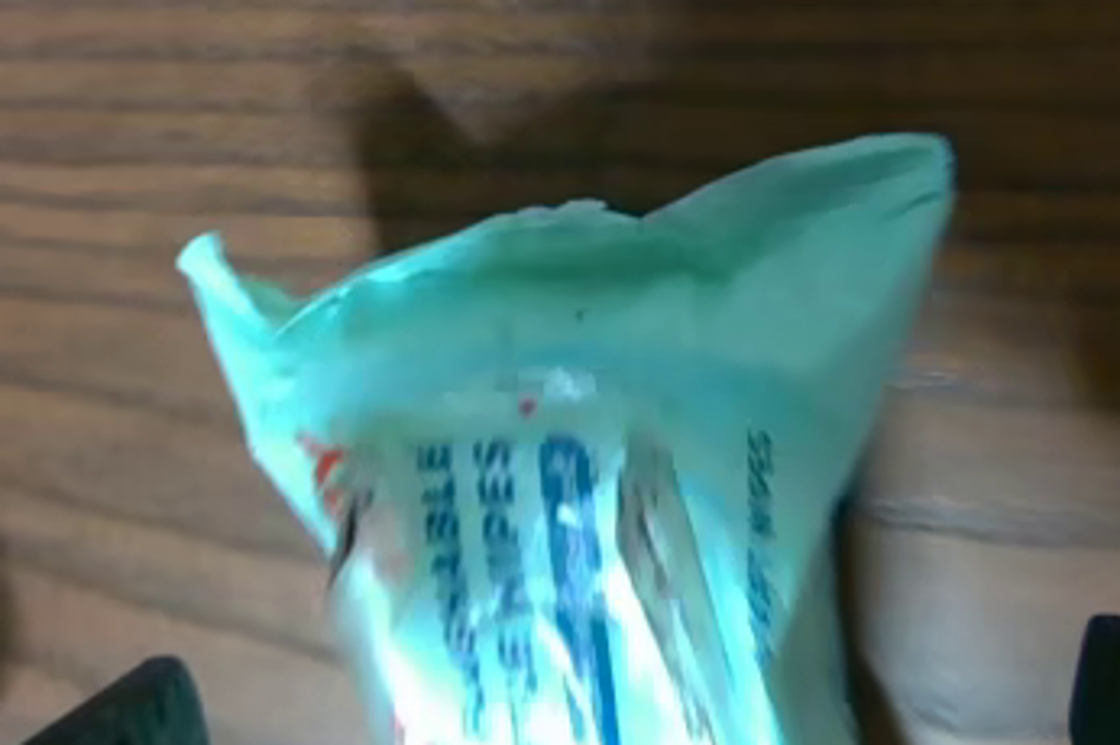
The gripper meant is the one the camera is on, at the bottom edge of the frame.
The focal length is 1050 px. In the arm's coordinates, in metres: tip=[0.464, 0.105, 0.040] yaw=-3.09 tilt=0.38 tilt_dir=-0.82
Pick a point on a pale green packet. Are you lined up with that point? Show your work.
Pale green packet: at (561, 406)
Where the gripper would land: (609, 734)
Offset right in the image ~ -0.003 m
Offset up in the image ~ 0.030 m
Image right, in the arm's axes = (cos(yaw), sin(yaw)) = (cos(-3.09), sin(-3.09)) = (-0.999, -0.052)
Image up, in the arm's axes = (-sin(yaw), cos(yaw)) = (0.052, -0.999)
Move = offset right * image right + offset up * image up = -0.003 * (-0.999, -0.052) + 0.030 * (0.052, -0.999) = (0.005, -0.030) m
Goal = tip + move = (0.464, 0.105) + (0.005, -0.030) = (0.469, 0.075) m
Distance to move = sqrt(0.005**2 + (-0.030)**2) = 0.030 m
Lined up (within 0.02 m)? 0.030 >= 0.02, so no
